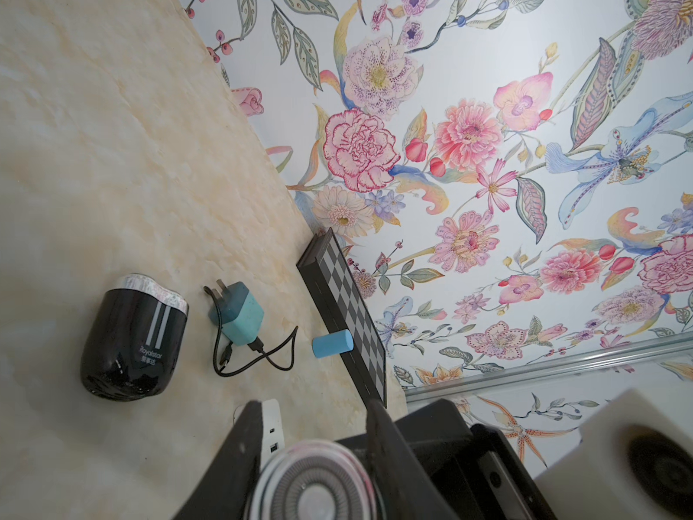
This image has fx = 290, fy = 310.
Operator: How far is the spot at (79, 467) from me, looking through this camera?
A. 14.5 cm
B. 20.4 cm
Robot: A
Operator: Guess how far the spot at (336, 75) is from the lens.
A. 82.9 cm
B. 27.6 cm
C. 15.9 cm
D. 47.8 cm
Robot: D
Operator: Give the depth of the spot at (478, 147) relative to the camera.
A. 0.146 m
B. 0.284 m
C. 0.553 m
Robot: C
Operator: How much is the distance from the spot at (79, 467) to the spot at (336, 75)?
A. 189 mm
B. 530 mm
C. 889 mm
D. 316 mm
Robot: B
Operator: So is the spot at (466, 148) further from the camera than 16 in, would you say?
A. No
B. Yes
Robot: B
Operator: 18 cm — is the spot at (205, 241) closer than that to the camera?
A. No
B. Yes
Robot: A
